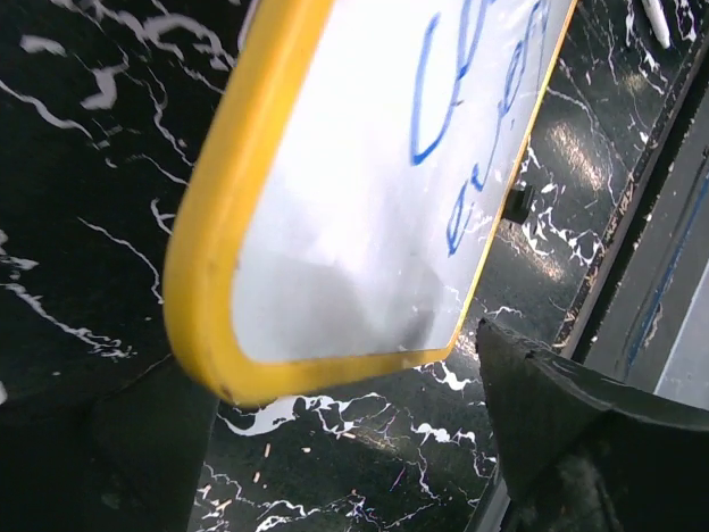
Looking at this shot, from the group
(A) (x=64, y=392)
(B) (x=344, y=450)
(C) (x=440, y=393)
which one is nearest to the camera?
(A) (x=64, y=392)

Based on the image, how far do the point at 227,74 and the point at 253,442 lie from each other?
16.2 centimetres

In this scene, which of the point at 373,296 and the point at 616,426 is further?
the point at 373,296

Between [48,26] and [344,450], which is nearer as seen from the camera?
[48,26]

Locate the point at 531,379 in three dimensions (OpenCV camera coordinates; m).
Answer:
(0.042, 0.027, 0.104)

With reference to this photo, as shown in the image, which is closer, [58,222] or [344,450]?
[58,222]

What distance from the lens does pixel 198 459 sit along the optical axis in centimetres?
12.6

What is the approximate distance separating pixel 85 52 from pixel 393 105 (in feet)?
0.455

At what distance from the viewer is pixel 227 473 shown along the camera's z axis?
0.657 ft

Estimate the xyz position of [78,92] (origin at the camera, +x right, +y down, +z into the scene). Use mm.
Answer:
(-97, -61, 155)

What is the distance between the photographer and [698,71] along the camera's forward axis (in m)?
0.381

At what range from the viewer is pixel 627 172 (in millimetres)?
341

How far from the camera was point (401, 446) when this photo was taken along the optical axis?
25.3 cm

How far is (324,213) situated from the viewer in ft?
0.204

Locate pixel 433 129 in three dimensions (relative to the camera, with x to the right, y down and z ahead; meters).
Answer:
(0.017, -0.029, 0.094)

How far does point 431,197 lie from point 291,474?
0.169 m

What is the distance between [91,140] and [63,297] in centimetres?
5.8

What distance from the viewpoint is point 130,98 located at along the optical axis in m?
0.163

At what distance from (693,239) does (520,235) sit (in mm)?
239

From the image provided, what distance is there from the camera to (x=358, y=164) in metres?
0.067

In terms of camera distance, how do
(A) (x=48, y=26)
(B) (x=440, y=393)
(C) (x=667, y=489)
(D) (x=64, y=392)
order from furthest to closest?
(B) (x=440, y=393), (A) (x=48, y=26), (D) (x=64, y=392), (C) (x=667, y=489)

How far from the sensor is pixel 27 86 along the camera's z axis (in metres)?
0.148

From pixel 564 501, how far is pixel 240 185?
3.38 inches
